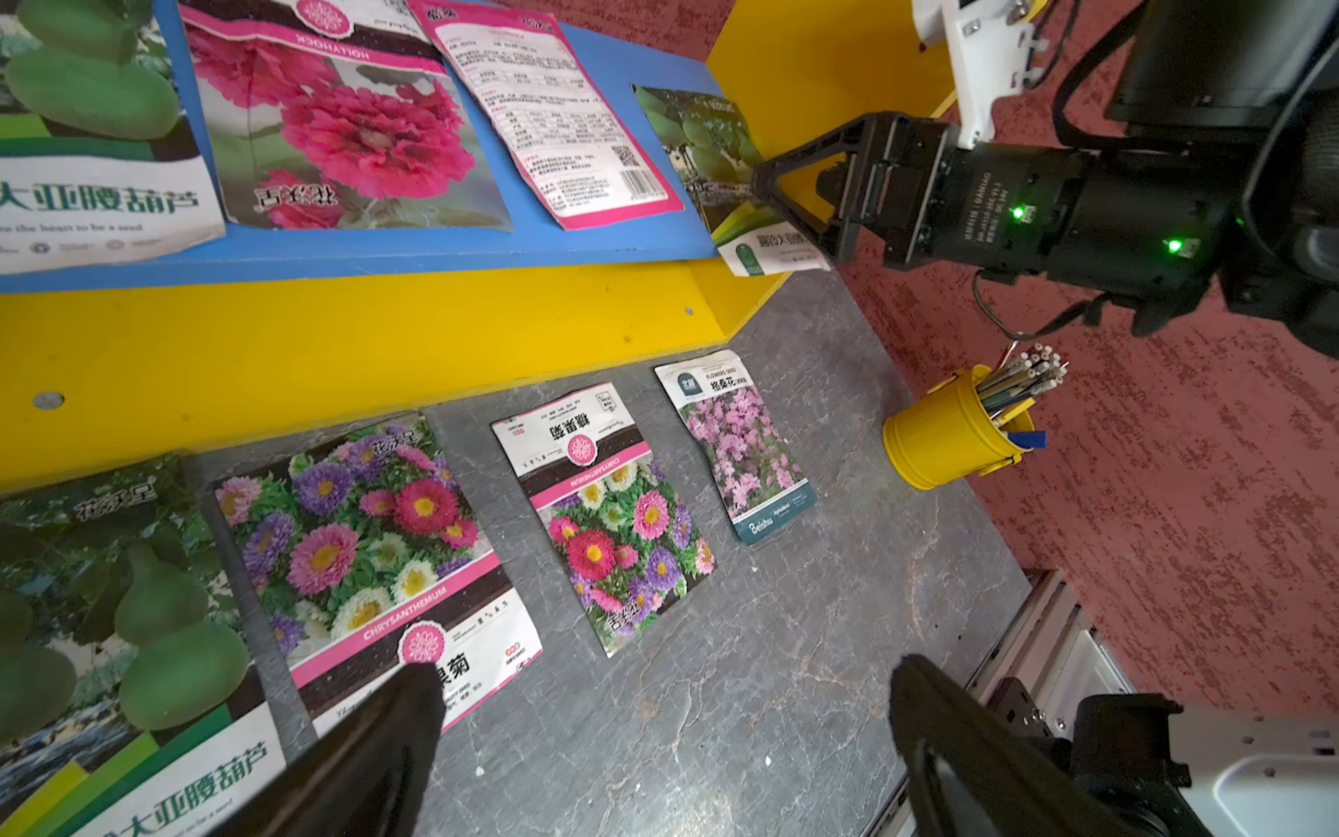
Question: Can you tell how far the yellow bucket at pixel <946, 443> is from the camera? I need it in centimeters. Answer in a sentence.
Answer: The range from the camera to the yellow bucket at pixel <946, 443> is 50.3 centimeters.

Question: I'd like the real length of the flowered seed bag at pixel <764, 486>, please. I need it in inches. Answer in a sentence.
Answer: End to end, the flowered seed bag at pixel <764, 486> spans about 6.6 inches.

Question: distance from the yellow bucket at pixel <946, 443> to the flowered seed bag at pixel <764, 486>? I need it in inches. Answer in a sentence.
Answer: As the crow flies, the yellow bucket at pixel <946, 443> to the flowered seed bag at pixel <764, 486> is 8.8 inches.

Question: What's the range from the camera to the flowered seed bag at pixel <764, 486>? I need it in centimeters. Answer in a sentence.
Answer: The camera sees the flowered seed bag at pixel <764, 486> at a depth of 43.2 centimeters.

